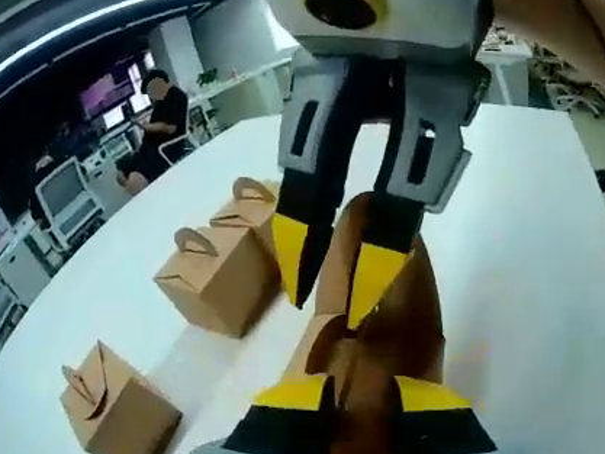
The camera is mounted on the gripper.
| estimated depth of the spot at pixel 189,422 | 25.6 centimetres |
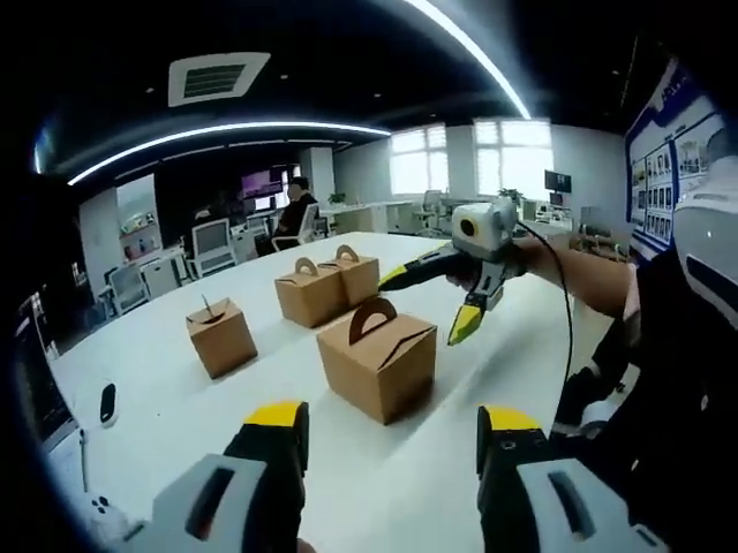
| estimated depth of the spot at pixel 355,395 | 24.8 centimetres |
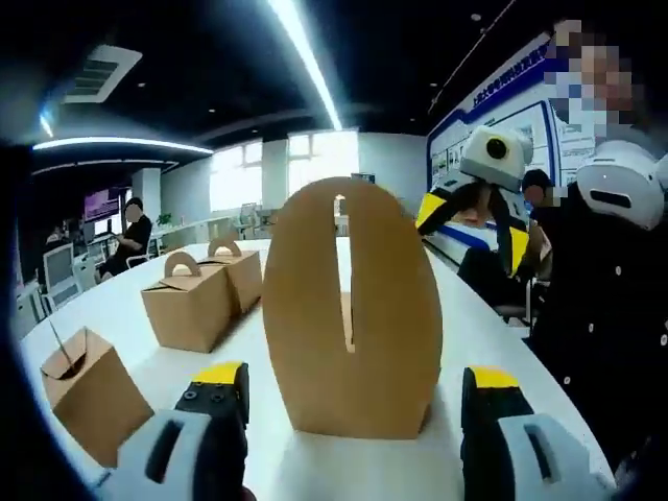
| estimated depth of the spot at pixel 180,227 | 295.1 centimetres |
